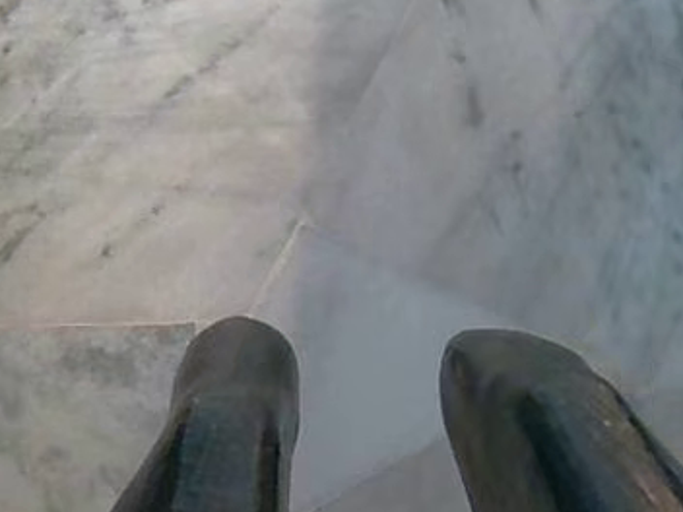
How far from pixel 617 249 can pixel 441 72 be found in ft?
0.684

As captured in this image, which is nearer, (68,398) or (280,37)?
(68,398)

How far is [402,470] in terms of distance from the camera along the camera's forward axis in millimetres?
627

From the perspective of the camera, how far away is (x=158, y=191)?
666mm

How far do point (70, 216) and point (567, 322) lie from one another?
426 millimetres

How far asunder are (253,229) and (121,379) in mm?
167

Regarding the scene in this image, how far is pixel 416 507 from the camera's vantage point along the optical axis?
0.622 metres

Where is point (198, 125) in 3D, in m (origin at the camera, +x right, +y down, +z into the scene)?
(-0.123, -0.111, 0.677)

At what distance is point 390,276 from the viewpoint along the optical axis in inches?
25.83

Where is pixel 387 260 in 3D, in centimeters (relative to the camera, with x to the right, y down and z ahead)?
(3.7, 0.6, 65.8)

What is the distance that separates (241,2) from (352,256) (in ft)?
0.800

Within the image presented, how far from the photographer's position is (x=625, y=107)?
2.253 feet

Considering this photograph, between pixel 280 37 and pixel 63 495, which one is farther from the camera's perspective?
pixel 280 37

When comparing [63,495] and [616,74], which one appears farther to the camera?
[616,74]

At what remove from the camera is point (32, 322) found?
0.642 meters

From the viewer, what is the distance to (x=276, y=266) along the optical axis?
656 millimetres

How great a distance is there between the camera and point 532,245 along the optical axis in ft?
2.176

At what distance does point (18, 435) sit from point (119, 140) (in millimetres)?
265

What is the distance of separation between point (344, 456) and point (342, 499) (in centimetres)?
3.4

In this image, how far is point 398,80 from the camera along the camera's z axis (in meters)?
0.686

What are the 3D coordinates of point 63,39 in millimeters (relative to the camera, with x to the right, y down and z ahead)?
(-245, -189, 687)
